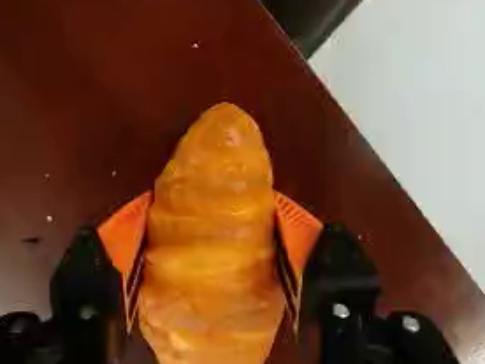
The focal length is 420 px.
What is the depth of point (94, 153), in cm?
19.5
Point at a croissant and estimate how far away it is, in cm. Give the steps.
Pixel: (211, 298)
Edges: (146, 262), (273, 262)
Apparent size = 273 - 146 = 127 px
Actual size ~ 4.9 cm
Depth = focal length * actual size / apparent size = 420 * 4.9 / 127 = 16.2 cm
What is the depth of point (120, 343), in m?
0.14
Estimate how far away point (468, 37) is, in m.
0.87
